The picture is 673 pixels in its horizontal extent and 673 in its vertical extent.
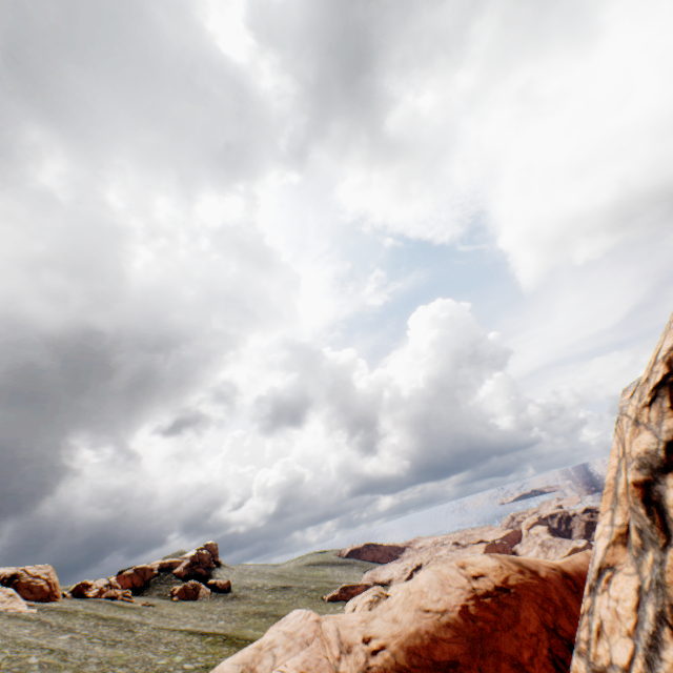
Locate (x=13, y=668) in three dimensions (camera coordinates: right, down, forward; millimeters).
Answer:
(-22612, 23200, 23531)

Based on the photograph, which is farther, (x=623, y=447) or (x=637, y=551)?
(x=623, y=447)

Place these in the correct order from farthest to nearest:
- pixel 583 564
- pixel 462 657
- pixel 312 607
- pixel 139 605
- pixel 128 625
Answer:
1. pixel 312 607
2. pixel 139 605
3. pixel 128 625
4. pixel 583 564
5. pixel 462 657

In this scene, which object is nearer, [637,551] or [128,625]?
[637,551]

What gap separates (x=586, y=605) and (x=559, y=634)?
18.3ft

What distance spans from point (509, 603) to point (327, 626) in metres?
8.22

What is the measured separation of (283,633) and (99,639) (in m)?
46.9

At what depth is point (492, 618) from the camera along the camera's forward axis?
12.6m

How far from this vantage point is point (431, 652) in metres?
12.3

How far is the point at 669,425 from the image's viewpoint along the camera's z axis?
7.50m

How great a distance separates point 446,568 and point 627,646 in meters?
9.17

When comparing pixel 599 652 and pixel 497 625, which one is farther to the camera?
pixel 497 625

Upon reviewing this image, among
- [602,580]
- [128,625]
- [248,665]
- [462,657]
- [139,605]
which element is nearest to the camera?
[602,580]

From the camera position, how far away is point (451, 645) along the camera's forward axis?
484 inches

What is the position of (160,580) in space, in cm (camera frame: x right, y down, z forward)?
(-4178, 5799, 7981)

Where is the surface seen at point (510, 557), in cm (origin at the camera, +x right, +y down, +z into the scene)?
(788, 1002, 1523)

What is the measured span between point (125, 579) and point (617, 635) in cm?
10241

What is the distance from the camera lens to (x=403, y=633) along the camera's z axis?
519 inches

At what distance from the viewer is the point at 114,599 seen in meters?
61.2

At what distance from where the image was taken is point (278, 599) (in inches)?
3063

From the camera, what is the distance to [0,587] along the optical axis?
165ft

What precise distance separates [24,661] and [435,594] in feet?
104

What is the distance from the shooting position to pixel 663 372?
7.98m
